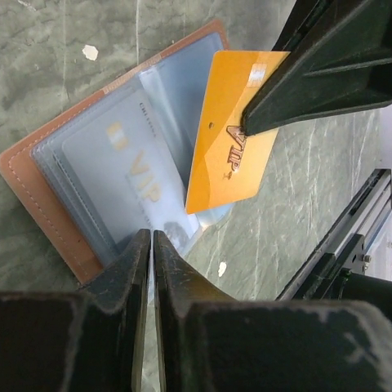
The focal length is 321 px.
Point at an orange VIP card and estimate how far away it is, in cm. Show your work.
Pixel: (228, 139)
Edges: (224, 204), (252, 51)
Size in pixels = sqrt((252 - 224)^2 + (204 - 51)^2) = 156 px
Physical size: about 8.0 cm
Depth = focal length * physical size / size in pixels = 321 * 8.0 / 156 = 16.5 cm
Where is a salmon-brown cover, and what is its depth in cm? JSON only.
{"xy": [32, 192], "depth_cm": 12.4}
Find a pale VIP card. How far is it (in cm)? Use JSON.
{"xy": [130, 175], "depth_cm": 14.5}
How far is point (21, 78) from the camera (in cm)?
12.3
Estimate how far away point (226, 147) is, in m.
0.16
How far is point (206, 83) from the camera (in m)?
0.18
